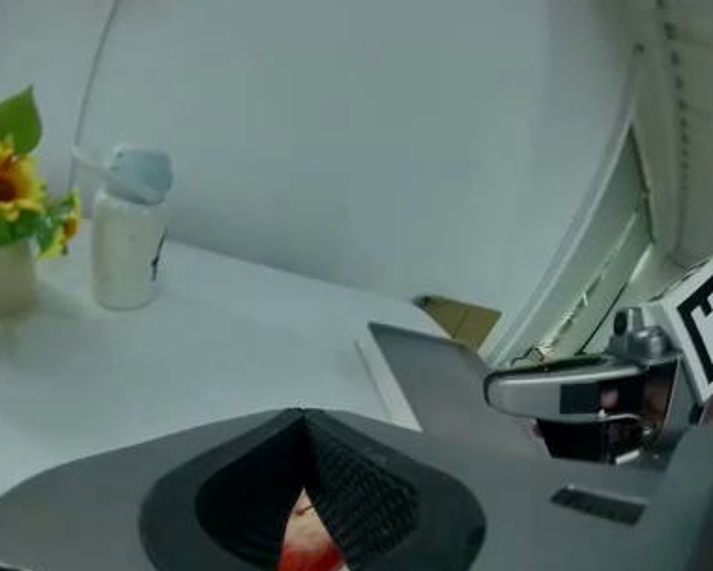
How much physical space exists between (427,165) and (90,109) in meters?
0.820

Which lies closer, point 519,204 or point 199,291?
point 199,291

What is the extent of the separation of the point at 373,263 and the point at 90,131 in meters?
0.785

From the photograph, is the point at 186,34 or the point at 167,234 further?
the point at 167,234

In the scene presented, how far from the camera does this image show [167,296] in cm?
32.2

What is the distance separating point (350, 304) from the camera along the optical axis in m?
0.576

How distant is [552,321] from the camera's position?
265.9 cm

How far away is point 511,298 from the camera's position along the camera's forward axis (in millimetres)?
1399

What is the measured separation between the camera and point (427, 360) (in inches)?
18.41

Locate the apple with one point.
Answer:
[307,555]

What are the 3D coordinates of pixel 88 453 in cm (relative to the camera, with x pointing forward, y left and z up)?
(13.2, 18.8, -13.0)

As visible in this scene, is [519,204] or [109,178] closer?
[109,178]

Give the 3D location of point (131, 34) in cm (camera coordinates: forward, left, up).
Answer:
(30.8, 39.1, 47.9)

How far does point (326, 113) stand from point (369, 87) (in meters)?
0.123

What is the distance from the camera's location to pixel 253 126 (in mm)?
515

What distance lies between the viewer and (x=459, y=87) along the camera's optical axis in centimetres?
67.4

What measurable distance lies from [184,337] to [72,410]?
0.480ft

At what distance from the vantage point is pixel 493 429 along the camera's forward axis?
378 mm
